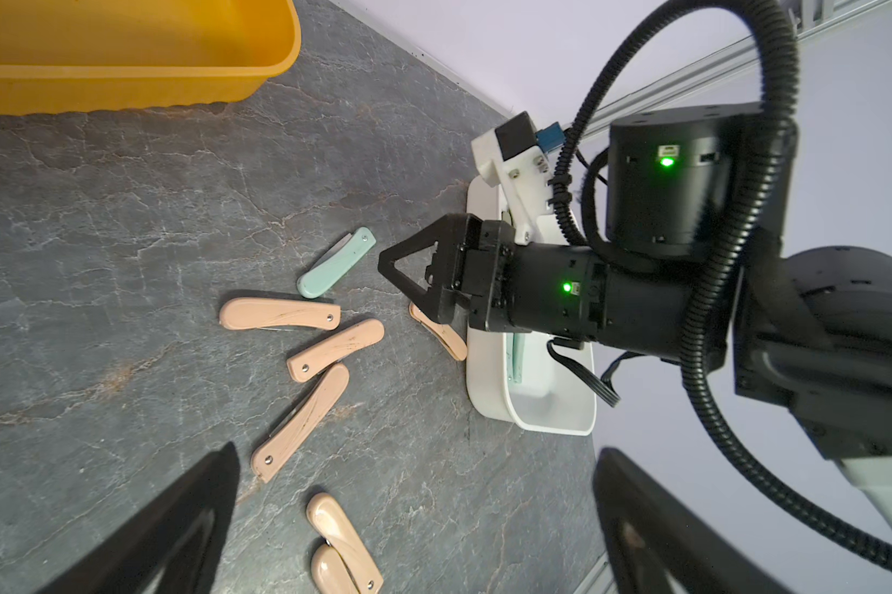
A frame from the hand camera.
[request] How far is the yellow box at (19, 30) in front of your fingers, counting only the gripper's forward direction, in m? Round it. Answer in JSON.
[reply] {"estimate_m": 0.20}
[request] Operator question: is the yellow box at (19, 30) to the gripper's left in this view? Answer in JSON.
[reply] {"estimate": true}
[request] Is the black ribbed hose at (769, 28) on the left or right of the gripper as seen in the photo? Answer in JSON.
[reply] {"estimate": "right"}
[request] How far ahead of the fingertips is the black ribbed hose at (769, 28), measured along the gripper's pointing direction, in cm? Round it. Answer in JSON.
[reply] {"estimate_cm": 8}
